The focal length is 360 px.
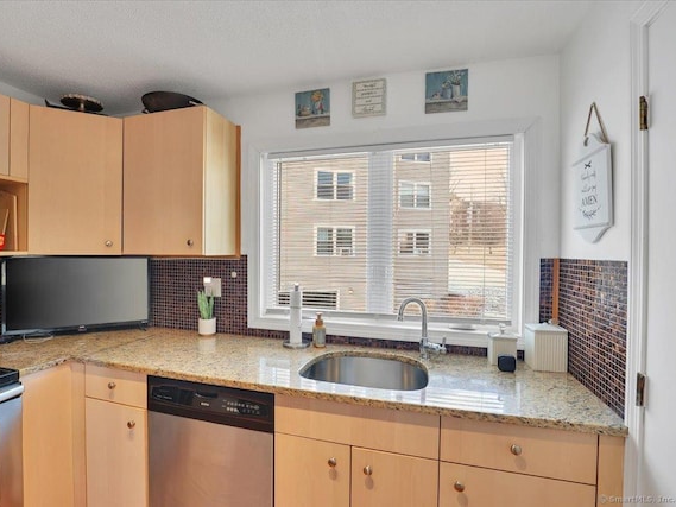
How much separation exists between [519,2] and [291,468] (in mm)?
1972

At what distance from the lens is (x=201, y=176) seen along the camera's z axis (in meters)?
1.86

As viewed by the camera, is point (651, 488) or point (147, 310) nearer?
point (651, 488)

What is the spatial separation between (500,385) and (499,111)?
1.28 m

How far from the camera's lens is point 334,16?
1.42 m

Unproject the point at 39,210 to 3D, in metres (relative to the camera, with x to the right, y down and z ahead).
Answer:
(-1.55, -0.22, 1.80)

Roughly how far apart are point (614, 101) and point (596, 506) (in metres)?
1.29

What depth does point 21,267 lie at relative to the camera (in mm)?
1880

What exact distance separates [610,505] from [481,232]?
1.15m

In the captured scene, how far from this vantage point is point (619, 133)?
1.19m

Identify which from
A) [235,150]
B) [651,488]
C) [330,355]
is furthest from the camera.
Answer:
[235,150]

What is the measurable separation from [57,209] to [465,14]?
2.15m

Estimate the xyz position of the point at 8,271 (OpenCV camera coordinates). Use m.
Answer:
(-1.77, 0.10, 1.86)

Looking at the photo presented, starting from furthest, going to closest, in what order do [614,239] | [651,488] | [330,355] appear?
[330,355]
[614,239]
[651,488]

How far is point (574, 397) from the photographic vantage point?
4.33 feet

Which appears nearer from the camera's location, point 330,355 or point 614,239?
point 614,239

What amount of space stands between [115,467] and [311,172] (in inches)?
70.1

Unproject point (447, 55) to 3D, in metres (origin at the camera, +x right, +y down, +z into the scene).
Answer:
(0.52, -0.95, 1.73)

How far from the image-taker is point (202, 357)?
171 centimetres

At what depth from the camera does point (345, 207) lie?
6.78 feet

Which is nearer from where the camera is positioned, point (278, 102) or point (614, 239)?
point (614, 239)

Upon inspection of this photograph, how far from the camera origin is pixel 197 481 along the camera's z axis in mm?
1504

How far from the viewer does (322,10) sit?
139 cm
